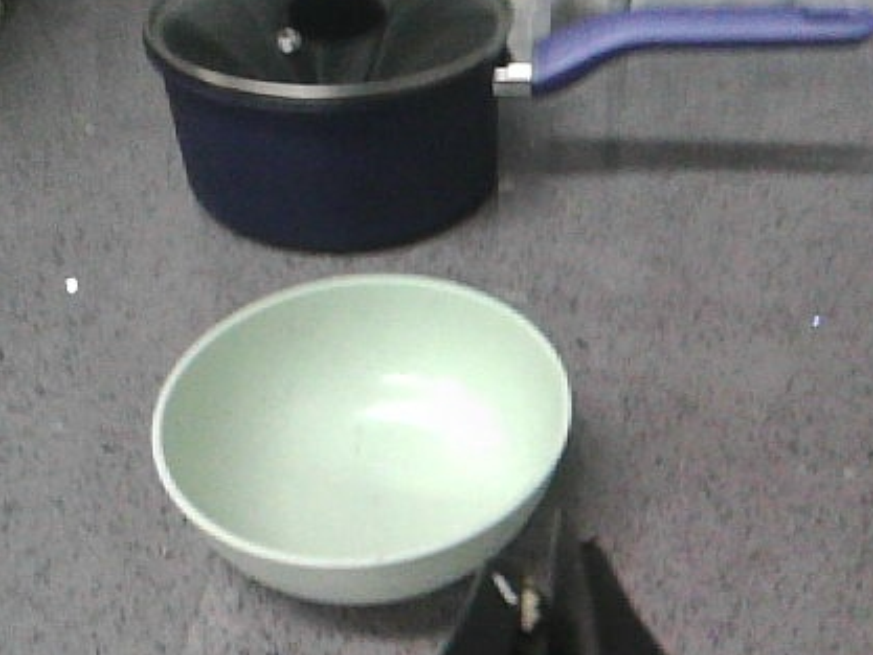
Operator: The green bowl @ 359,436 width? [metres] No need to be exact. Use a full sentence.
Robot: Measured across, the green bowl @ 359,436 comes to 0.13 metres.
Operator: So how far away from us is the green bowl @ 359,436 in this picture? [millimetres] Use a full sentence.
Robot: The distance between the lens and the green bowl @ 359,436 is 397 millimetres.
